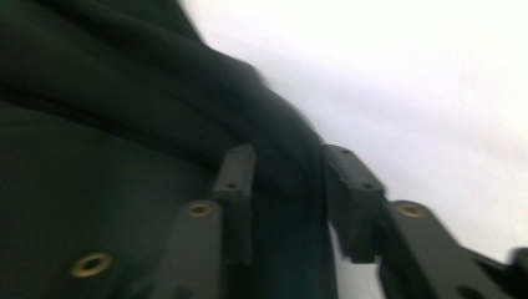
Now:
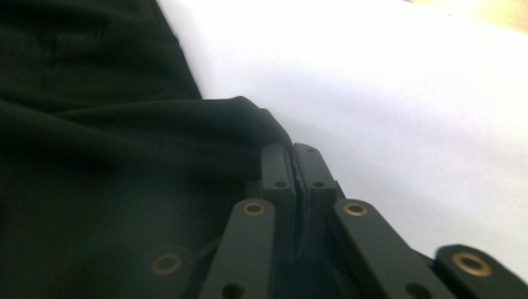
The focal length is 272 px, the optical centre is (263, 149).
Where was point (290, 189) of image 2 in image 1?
on the gripper
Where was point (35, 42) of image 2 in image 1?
out of view
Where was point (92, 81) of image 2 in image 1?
out of view
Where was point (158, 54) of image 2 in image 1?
out of view
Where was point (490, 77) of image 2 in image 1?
out of view
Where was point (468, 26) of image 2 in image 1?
out of view
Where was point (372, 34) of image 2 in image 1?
out of view
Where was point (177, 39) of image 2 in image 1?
out of view
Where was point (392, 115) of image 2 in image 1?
out of view
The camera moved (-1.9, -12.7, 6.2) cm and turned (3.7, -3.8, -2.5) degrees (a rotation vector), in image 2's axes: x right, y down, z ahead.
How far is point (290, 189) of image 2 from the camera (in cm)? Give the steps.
Match in image 1: it moves with the camera, so can't triangulate
Estimated depth ≈ 8.0 cm
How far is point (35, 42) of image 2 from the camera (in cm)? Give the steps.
Match in image 1: out of view, so can't triangulate
Estimated depth ≈ 19.8 cm
